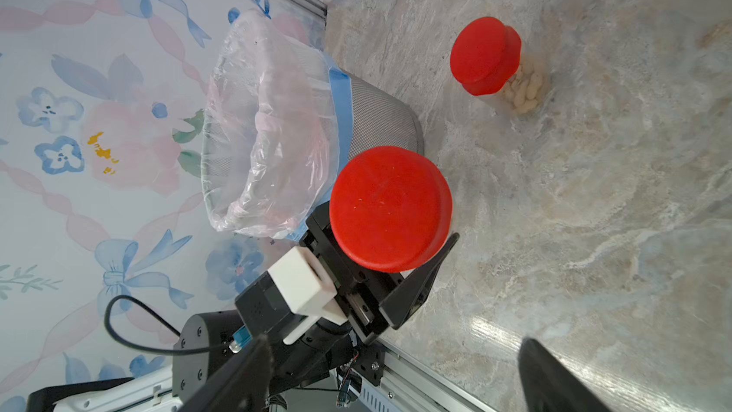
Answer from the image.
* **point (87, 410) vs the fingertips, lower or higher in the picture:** lower
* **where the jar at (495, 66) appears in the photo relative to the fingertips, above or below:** above
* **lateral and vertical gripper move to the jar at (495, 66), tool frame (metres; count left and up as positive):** [-0.095, 0.059]
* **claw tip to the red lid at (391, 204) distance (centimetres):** 7.2
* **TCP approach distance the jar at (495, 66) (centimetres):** 25.0
